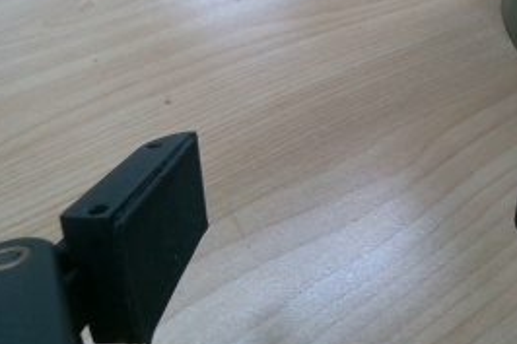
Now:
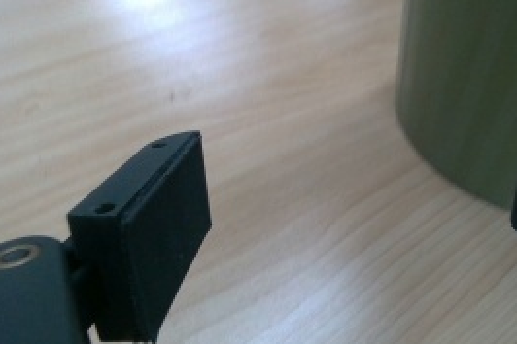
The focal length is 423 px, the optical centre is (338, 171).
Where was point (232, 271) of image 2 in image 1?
[313, 191]
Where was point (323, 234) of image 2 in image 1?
[420, 155]
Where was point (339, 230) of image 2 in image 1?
[438, 152]
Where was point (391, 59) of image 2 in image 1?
out of view
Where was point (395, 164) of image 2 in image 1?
[505, 79]
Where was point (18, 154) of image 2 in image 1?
[73, 54]
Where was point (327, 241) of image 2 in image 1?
[425, 164]
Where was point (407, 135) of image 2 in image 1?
out of view
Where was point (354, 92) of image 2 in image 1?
out of view
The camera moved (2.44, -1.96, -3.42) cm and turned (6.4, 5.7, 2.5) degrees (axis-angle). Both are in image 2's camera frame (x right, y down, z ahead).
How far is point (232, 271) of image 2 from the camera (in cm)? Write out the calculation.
Same point in image 1: (313, 191)
Lens distortion: small
Corrected for the turn = (313, 191) rotated by (-6.4, -5.7, -2.5) degrees = (272, 241)
Parallax in x = 272 - 232 = 40 px
Pixels from centre = 272 - 338 = -66 px
Depth = (focal length · move right - pixels from centre · move ahead) / parallax = (423 · 2.44 - (-66) · (-3.42)) / 40 = (1032.12 - 225.72) / 40 = 806.4 / 40 = 20.2 cm
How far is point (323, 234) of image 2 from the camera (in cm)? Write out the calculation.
Same point in image 1: (420, 155)
Lens distortion: small
Corrected for the turn = (420, 155) rotated by (-6.4, -5.7, -2.5) degrees = (377, 200)
Parallax in x = 377 - 323 = 54 px
Pixels from centre = 377 - 338 = 39 px
Depth = (focal length · move right - pixels from centre · move ahead) / parallax = (423 · 2.44 - 39 · (-3.42)) / 54 = (1032.12 - (-133.38)) / 54 = 1165.5 / 54 = 21.6 cm
